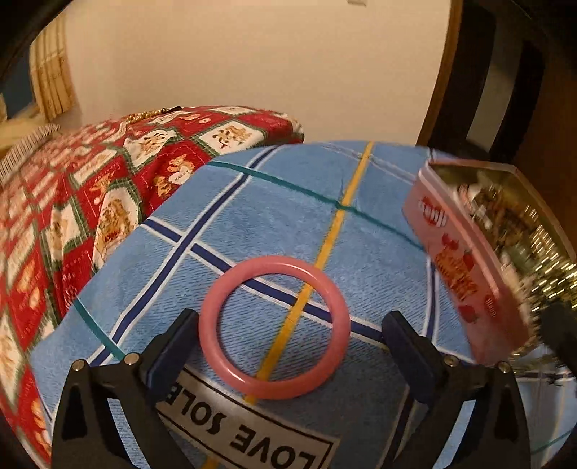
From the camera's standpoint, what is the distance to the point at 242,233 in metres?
0.137

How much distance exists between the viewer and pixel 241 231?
13.7 centimetres

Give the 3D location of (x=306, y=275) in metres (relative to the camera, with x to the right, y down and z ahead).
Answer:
(0.009, 0.015, 0.124)

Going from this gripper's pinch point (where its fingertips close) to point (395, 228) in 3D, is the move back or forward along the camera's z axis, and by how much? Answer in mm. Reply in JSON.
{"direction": "forward", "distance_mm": 20}

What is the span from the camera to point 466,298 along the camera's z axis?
0.349 ft

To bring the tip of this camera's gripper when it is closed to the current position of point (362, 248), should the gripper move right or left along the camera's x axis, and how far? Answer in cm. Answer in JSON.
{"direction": "right", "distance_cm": 4.6}

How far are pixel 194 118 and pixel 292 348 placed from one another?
13.92 inches

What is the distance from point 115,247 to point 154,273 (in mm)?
72

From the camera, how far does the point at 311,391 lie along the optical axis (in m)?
0.091

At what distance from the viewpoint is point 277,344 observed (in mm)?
105

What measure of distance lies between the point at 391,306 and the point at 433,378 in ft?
0.206

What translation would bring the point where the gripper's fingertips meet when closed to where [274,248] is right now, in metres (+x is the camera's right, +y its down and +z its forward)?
(-0.010, -0.035, 0.003)

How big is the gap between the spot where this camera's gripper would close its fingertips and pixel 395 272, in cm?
7.0

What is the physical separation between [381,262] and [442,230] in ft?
0.163

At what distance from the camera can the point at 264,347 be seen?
4.06 inches

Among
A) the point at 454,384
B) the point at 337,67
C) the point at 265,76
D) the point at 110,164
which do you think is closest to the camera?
the point at 454,384

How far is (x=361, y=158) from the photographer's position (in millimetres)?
194

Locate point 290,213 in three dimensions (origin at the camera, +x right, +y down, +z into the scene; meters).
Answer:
(0.000, -0.024, 0.148)

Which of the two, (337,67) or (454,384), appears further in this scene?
(337,67)

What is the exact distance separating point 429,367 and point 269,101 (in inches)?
52.91

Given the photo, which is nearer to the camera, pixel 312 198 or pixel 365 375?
pixel 365 375

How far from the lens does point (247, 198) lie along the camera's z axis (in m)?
0.153

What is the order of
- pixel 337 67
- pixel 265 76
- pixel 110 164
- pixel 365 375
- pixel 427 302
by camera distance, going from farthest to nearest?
pixel 265 76 > pixel 337 67 > pixel 110 164 > pixel 427 302 > pixel 365 375

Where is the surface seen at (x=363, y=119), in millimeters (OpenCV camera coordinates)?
(388, -693, 1003)

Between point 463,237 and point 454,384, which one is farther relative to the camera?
point 463,237

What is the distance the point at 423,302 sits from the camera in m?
0.120

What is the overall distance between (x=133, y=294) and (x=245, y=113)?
0.353m
